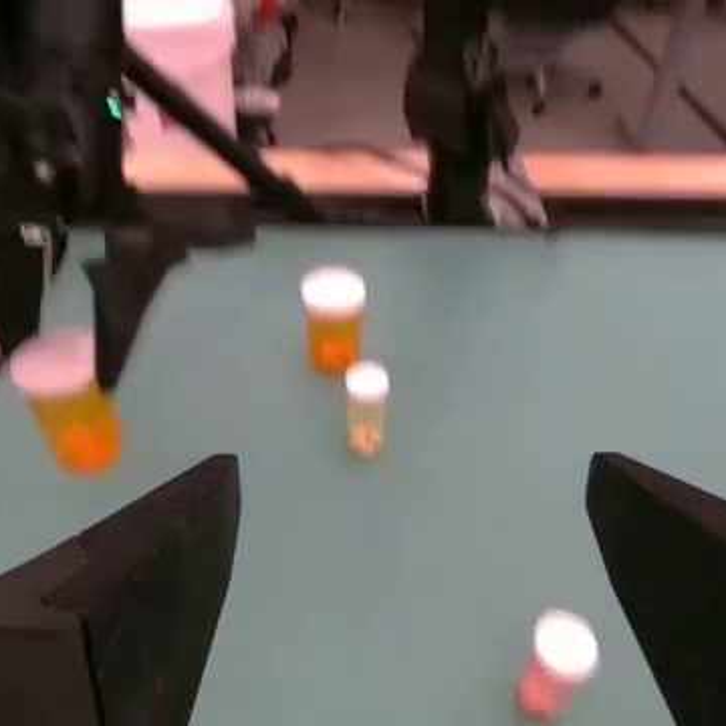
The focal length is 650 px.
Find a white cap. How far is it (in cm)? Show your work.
Location: (53, 361)
Endpoints: (9, 363), (93, 363)
Apparent size = 93 - 9 = 84 px
Physical size ≈ 4.1 cm
Distance from the camera = focal length · physical size / apparent size = 650 · 4.1 / 84 = 31.7 cm
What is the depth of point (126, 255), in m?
0.276
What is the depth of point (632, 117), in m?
2.838
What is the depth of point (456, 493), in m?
0.408
